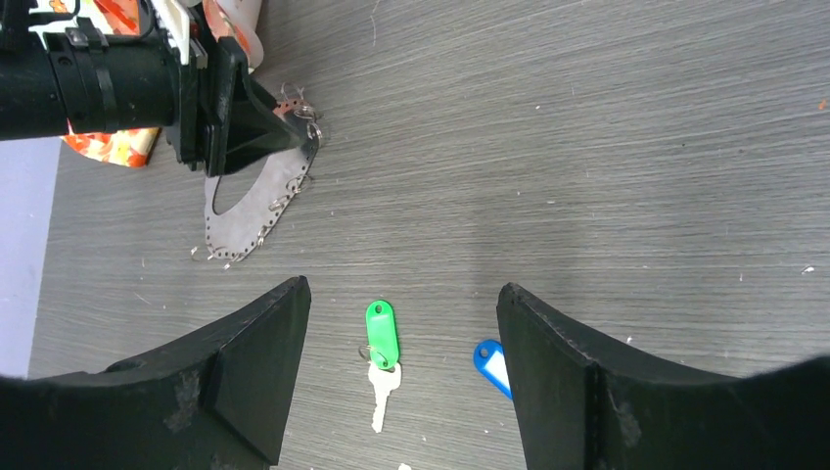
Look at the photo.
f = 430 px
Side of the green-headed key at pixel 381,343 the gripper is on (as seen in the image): right
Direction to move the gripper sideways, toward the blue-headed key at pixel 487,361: right.
